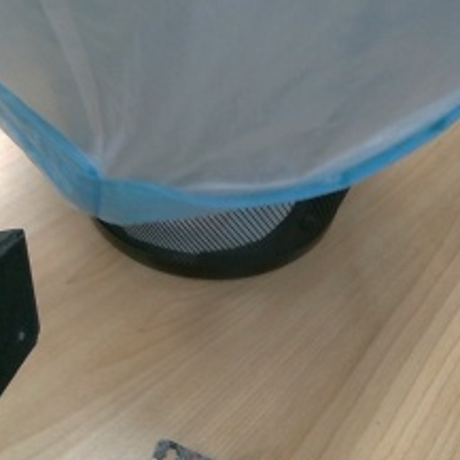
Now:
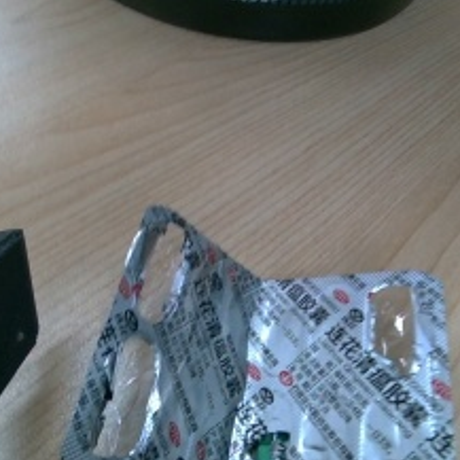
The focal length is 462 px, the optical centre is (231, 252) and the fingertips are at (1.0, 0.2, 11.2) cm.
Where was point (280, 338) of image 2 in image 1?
out of view
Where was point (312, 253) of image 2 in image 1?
[253, 440]
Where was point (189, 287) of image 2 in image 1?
out of view
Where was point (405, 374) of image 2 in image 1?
out of view
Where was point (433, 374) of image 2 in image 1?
out of view
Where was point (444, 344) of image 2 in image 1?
out of view
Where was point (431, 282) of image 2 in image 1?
out of view
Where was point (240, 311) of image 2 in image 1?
out of view
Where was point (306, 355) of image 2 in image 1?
out of view
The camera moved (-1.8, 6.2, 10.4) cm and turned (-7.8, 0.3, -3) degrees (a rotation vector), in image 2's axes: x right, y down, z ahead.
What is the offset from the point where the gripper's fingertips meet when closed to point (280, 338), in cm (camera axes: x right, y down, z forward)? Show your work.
In image 1: out of view, so can't triangulate
Depth by eye: about 11.3 cm
Right of the camera = (x - centre x) * depth / focal length = (280 - 231) * 11.3 / 462 = 1.2 cm
Down from the camera = (y - centre y) * depth / focal length = (338 - 252) * 11.3 / 462 = 2.1 cm
Offset = (right, down, depth) - fingertips = (1.2, 2.1, 11.3) - (1.0, 0.2, 11.2) = (0.2, 1.9, 0.1) cm
Is that point where the fingertips would close? no
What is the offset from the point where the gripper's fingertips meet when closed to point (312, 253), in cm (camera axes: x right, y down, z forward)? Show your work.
In image 1: (253, 440)
Lens distortion: small
With the camera's turn undone = (253, 440) rotated by (7.8, -0.3, 3) degrees = (242, 371)
Shift in y = 371 - 253 = 118 px
Pixels from centre = 371 - 252 = 119 px
Depth = (focal length * move down - pixels from centre * move ahead) / shift = (462 * 6.2 - 119 * 10.4) / 118 = (2864.4 - 1237.6) / 118 = 1626.8 / 118 = 13.8 cm
Right of the camera = (x - centre x) * depth / focal length = (312 - 231) * 13.8 / 462 = 2.4 cm
Down from the camera = (y - centre y) * depth / focal length = (253 - 252) * 13.8 / 462 = 0.0 cm
Offset = (right, down, depth) - fingertips = (2.4, 0.0, 13.8) - (1.0, 0.2, 11.2) = (1.4, -0.2, 2.6) cm
Is that point where the fingertips would close? no
